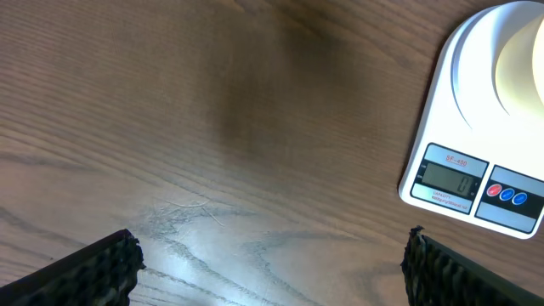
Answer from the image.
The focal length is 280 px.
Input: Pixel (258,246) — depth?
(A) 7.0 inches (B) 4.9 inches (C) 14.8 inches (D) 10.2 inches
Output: (D)
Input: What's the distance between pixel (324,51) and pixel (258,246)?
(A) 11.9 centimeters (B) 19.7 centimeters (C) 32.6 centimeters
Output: (B)
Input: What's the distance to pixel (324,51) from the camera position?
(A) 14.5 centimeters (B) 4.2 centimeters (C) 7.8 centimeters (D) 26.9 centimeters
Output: (D)
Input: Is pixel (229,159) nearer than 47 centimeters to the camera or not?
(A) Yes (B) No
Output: (A)
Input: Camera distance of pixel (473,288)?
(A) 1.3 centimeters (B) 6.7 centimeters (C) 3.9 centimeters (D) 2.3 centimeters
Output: (B)
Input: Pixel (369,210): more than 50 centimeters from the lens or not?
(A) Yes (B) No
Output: (B)
